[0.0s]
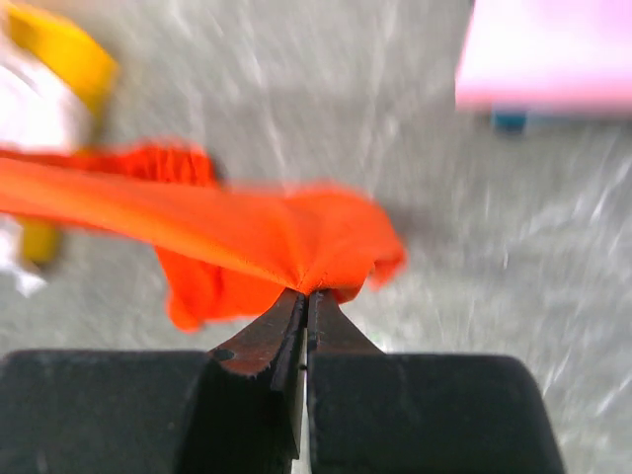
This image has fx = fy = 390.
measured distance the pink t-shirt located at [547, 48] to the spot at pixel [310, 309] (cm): 32
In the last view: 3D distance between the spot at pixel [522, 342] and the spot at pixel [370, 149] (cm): 26
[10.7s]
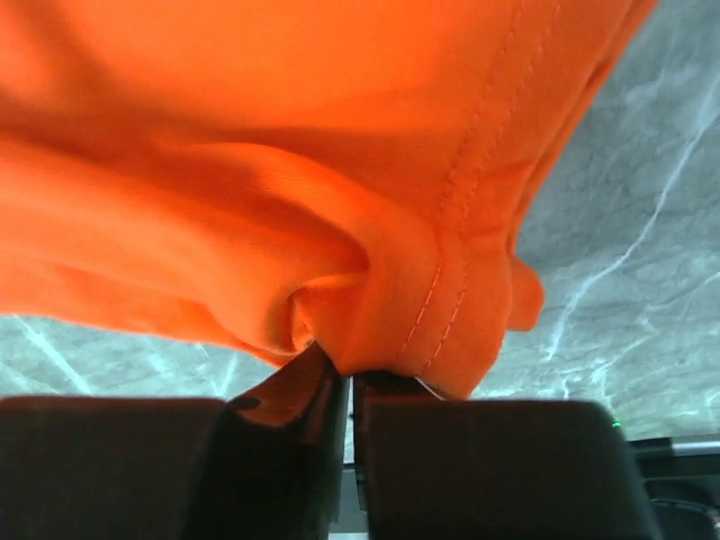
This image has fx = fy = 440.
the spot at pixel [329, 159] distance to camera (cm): 11
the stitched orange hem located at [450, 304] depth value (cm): 11
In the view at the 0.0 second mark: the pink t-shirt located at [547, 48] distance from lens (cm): 31
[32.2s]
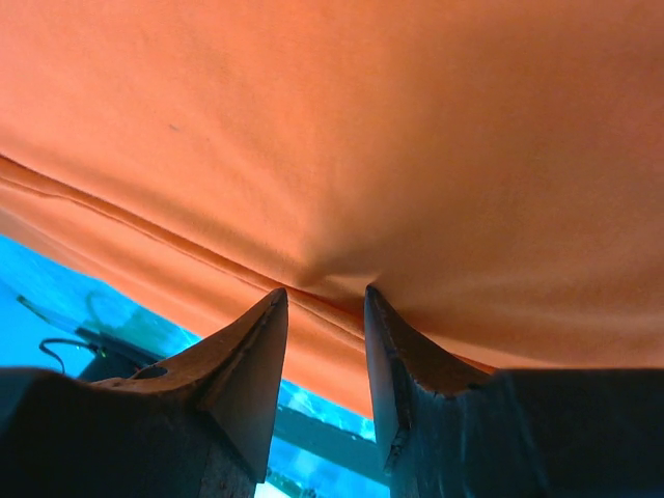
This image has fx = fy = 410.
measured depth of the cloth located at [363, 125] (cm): 9
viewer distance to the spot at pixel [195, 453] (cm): 6
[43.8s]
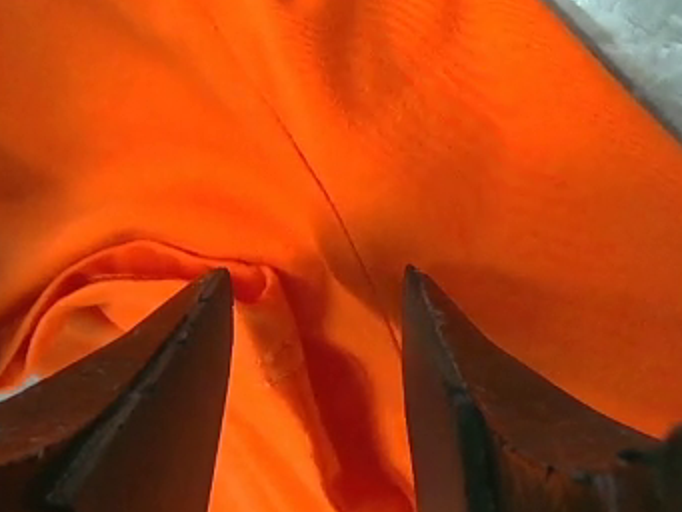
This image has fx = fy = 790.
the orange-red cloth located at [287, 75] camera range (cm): 13
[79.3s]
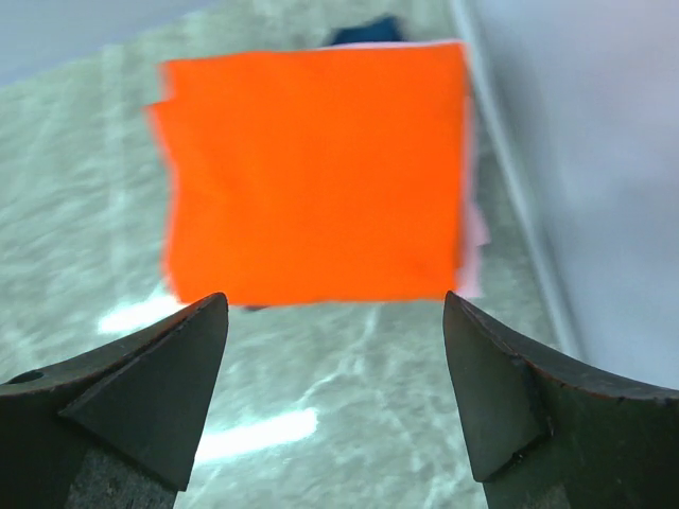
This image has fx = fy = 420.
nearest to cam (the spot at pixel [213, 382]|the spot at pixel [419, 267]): spot at pixel [213, 382]
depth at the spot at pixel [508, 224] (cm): 38
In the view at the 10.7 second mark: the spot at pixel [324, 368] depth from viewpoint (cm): 10
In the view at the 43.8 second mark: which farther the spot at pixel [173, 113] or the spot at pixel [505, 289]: spot at pixel [173, 113]
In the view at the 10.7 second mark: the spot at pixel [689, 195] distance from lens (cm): 11
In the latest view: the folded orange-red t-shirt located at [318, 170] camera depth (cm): 31
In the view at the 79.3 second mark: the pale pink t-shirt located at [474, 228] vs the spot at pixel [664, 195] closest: spot at pixel [664, 195]
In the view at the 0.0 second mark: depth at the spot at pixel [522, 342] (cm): 38
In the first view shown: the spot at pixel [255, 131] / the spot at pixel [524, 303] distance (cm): 37
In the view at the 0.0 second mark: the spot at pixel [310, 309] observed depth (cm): 11
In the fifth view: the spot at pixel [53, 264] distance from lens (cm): 43
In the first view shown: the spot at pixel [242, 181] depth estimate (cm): 50
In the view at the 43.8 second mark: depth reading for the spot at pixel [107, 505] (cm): 8
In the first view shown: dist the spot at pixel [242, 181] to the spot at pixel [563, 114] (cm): 37
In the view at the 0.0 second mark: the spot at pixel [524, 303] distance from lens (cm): 38
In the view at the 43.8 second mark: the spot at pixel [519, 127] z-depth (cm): 13
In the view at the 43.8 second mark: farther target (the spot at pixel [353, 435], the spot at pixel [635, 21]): spot at pixel [353, 435]
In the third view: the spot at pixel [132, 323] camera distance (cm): 41
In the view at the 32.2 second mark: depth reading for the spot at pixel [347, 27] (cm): 8
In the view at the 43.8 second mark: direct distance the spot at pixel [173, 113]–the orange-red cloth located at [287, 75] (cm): 5
